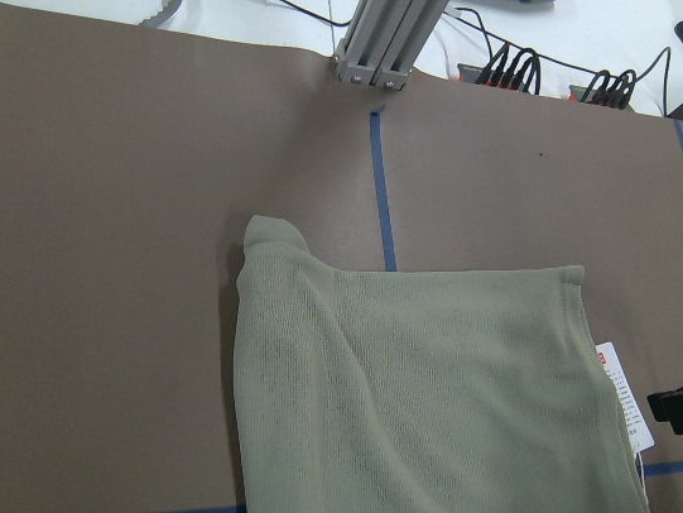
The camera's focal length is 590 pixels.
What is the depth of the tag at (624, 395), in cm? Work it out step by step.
Actual span ≈ 10.0 cm
Endpoints: (605, 343), (644, 448)
Span in the image = √((644 - 605)² + (448 - 343)²) = 112 px
Distance from the camera = focal length · actual span / span in the image = 590 · 10.0 / 112 = 52.7 cm
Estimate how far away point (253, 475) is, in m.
0.393
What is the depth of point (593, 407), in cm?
51.4
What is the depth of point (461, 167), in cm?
56.6
